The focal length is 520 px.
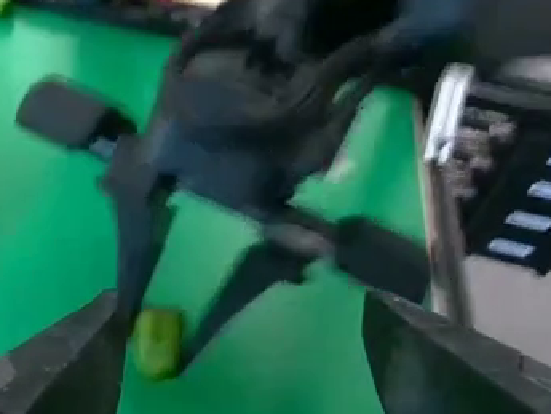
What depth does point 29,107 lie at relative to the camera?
0.203 metres

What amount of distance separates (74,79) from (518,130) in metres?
0.438

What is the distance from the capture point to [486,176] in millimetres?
585

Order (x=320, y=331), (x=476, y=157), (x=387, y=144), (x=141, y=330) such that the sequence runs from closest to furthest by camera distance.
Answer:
1. (x=141, y=330)
2. (x=320, y=331)
3. (x=387, y=144)
4. (x=476, y=157)

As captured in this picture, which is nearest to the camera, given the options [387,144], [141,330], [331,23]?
[331,23]

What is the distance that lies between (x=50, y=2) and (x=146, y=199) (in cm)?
43.6

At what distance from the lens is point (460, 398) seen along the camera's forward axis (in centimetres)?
7.7

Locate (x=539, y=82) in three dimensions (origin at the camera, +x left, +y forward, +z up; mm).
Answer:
(-267, 578, 128)

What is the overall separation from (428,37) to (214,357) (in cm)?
19.5

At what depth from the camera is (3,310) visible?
267mm

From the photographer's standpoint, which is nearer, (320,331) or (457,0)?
(457,0)

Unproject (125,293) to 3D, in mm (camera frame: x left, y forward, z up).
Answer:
(67, 223, -39)

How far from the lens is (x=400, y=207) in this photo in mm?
422

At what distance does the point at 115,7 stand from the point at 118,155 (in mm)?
401

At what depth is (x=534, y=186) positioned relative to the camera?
1.920ft

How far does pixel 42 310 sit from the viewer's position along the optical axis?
274mm

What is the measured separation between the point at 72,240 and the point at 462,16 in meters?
0.256

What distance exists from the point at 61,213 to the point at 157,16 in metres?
0.298

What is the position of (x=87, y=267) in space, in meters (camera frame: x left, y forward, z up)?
(0.116, 0.303, -0.037)

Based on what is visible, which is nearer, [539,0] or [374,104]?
[539,0]

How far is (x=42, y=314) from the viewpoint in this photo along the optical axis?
27.2cm

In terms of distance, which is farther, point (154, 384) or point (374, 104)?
point (374, 104)

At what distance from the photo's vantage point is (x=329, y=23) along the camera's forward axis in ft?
0.640
